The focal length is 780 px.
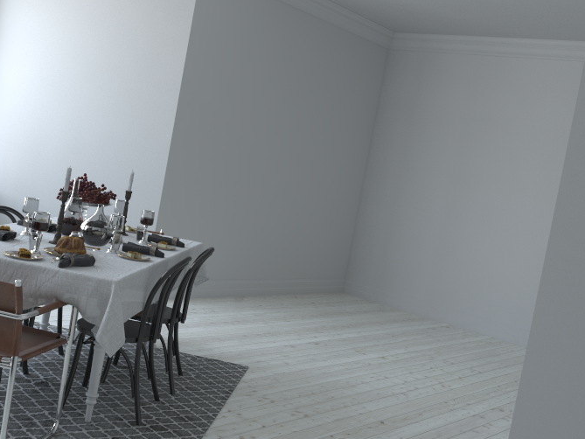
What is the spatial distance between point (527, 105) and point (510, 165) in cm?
70

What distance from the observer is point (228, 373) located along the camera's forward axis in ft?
17.7

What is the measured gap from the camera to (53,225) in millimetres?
4782

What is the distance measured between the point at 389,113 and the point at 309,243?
1.98 meters

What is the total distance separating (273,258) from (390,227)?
1.72 m

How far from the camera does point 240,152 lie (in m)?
8.01

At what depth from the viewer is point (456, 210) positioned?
9117mm

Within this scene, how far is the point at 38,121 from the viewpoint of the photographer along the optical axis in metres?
6.92

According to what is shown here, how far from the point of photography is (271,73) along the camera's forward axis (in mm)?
8142

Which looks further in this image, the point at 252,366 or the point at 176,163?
the point at 176,163

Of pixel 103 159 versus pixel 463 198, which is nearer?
pixel 103 159

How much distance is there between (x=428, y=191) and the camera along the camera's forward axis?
9.36m

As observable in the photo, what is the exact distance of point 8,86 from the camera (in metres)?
6.83

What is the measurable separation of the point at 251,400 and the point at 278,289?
401cm

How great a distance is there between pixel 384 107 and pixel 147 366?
609 centimetres

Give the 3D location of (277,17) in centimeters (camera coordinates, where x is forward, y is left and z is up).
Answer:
(805, 16, 211)

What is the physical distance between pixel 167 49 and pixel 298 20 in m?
1.81

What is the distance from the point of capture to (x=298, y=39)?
8384 millimetres

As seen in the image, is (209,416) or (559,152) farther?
(559,152)

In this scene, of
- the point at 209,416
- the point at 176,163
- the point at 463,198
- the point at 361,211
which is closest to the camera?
the point at 209,416

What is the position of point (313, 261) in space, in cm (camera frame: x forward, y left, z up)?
(939, -25, -50)

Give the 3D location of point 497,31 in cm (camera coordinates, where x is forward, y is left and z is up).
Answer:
(846, -224, 207)

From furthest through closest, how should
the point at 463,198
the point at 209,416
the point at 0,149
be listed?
1. the point at 463,198
2. the point at 0,149
3. the point at 209,416
